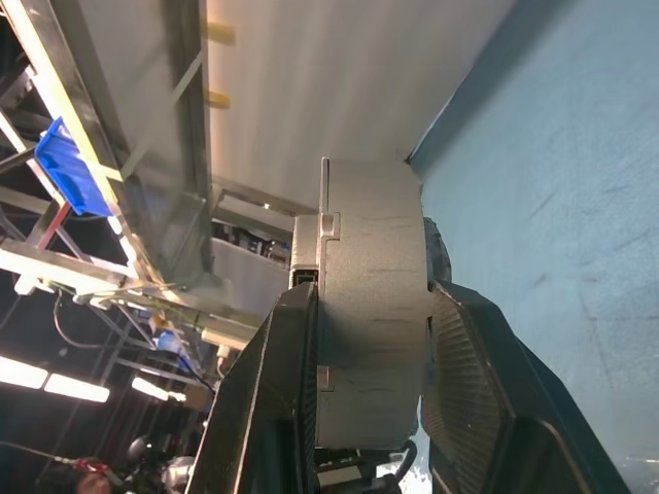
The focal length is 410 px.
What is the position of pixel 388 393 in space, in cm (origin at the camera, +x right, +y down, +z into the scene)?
(1.5, 3.4, 9.4)

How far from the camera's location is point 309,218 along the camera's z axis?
0.385 feet

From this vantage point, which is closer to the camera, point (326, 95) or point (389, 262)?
point (389, 262)

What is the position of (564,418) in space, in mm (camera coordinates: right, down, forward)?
(37, 26, 63)

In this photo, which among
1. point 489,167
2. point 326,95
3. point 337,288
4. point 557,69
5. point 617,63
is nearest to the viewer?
point 337,288

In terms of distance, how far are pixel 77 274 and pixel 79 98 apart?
536 millimetres

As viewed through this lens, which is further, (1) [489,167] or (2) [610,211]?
(1) [489,167]

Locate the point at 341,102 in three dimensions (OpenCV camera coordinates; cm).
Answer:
(3.4, -30.7, 86.0)

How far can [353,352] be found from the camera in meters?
0.091

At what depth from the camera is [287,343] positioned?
0.072m

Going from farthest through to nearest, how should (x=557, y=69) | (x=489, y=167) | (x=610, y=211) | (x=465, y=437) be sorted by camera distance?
(x=489, y=167) → (x=557, y=69) → (x=610, y=211) → (x=465, y=437)

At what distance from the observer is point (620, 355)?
0.244 meters

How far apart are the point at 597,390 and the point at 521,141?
0.975 ft

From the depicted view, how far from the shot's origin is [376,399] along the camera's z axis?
95mm

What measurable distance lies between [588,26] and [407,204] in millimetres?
424

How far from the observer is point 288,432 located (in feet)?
0.200

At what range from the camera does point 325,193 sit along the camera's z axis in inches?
4.20

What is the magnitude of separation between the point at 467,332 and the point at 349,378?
0.105ft

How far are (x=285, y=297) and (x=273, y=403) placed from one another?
0.027 m

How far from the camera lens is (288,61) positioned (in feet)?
2.595

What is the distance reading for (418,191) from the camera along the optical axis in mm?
107

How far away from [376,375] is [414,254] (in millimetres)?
29

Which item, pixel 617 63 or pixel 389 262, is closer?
pixel 389 262
